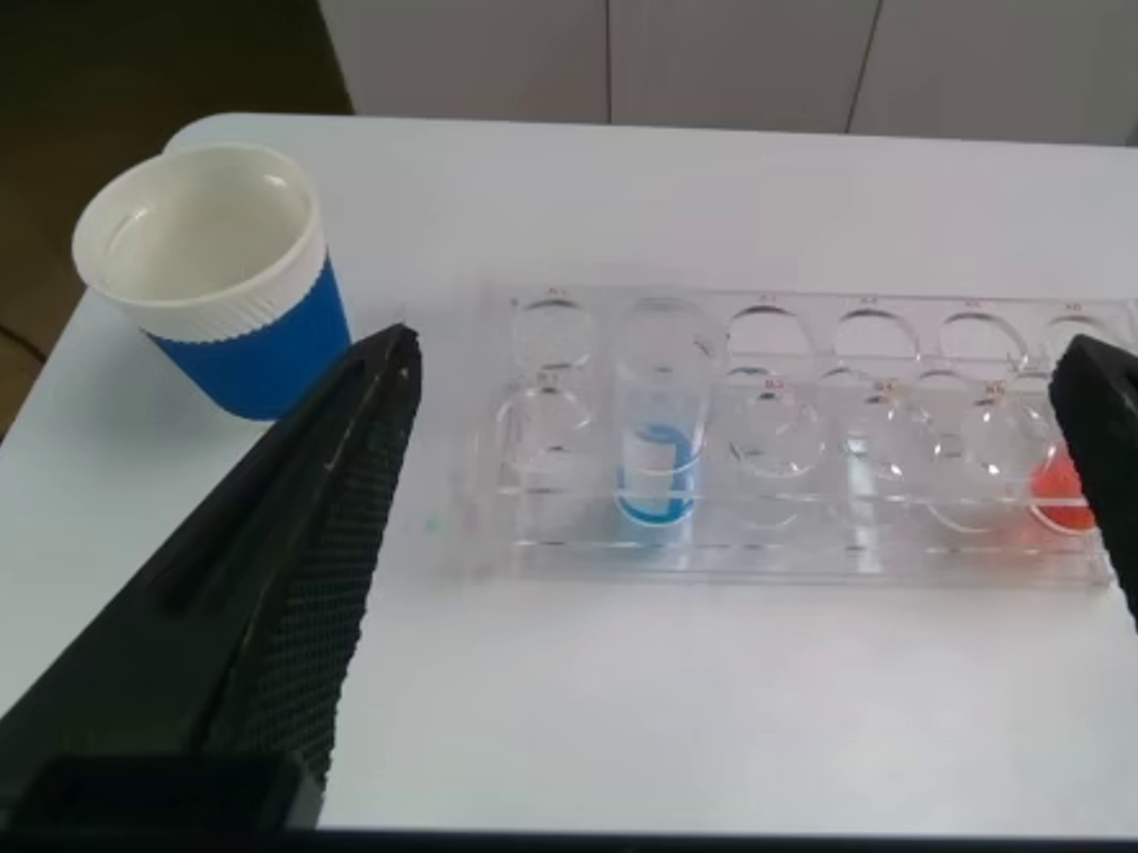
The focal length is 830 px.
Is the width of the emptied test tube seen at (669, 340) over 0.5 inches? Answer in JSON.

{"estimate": true}

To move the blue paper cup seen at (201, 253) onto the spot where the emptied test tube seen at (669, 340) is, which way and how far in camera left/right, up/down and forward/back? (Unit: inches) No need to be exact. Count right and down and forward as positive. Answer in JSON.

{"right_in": 7, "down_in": 1, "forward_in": -1}

